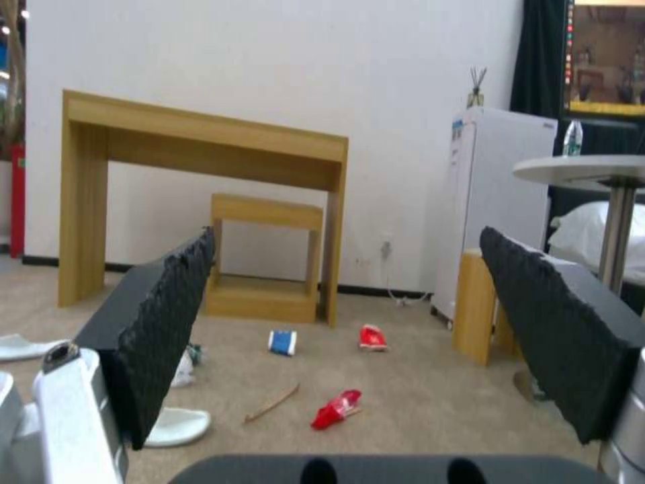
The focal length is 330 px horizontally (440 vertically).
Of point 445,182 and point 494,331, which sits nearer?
point 494,331

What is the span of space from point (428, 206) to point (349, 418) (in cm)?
168.7

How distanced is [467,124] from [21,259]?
291.3 cm

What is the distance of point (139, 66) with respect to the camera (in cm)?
203.6

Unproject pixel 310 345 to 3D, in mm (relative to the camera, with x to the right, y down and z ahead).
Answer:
(-51, 349, 1496)

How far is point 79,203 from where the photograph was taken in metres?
1.575

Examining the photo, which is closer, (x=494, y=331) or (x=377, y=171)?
(x=494, y=331)

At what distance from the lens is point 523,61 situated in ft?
7.883

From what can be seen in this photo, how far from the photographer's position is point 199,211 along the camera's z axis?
2.186 meters

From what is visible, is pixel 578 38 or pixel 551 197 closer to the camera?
pixel 578 38

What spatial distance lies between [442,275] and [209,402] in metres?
1.552

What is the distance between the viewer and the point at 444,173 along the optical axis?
95.28 inches

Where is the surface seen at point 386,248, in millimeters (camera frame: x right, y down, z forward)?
(489, 20, 2401)

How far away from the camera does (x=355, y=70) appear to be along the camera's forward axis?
2.247m

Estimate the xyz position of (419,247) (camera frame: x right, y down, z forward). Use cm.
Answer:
(74.8, 1.2, 243.7)

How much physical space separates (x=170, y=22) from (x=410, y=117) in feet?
5.545

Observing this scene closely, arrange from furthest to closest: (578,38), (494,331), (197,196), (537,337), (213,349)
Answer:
(197,196), (494,331), (213,349), (578,38), (537,337)

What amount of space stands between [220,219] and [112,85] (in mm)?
1086

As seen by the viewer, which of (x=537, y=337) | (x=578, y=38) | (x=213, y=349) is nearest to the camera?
(x=537, y=337)

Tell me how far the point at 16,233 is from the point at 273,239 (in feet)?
5.537

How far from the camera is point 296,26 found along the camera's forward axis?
215.9 cm

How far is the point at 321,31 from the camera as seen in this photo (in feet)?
7.172

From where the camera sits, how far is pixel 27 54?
1.936m
